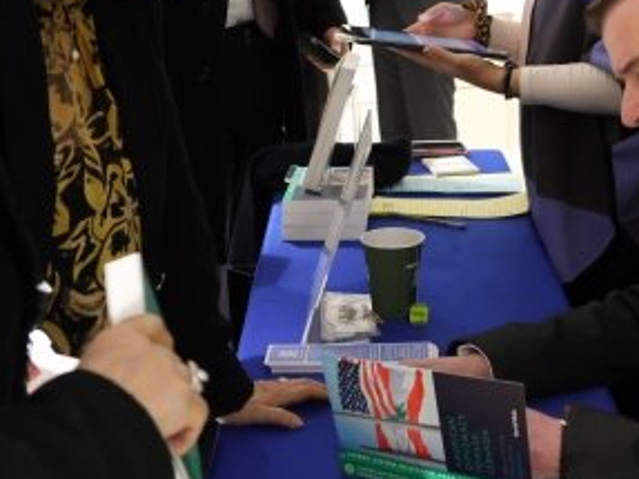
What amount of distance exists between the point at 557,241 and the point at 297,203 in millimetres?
485

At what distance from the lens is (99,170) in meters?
1.52

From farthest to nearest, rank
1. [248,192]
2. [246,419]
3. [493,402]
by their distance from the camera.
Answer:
[248,192] → [246,419] → [493,402]

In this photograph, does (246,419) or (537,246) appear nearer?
(246,419)

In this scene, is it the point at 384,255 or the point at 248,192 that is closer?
the point at 384,255

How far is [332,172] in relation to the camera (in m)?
2.64

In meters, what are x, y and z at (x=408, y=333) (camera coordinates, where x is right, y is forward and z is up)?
(0.13, 1.91, -0.14)

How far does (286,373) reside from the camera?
5.80ft

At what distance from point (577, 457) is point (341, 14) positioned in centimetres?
231

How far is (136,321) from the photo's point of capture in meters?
0.85

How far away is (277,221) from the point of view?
2.53 meters

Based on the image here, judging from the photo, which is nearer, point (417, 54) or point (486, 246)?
point (486, 246)

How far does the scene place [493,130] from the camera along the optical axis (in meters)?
6.69

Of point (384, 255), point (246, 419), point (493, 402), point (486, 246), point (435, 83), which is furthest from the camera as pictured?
point (435, 83)

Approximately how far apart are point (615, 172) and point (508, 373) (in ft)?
2.60

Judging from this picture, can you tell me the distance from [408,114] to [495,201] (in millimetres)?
2701

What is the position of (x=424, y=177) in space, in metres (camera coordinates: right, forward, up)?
(0.24, 2.90, 0.14)

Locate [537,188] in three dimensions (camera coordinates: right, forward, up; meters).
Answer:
(0.42, 2.46, 0.10)

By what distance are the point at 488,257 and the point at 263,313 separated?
0.48 meters

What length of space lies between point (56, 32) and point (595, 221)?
1172mm

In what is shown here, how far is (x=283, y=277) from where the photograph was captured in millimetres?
2192

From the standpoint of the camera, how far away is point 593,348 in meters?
1.71

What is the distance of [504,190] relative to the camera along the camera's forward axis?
2.75 metres
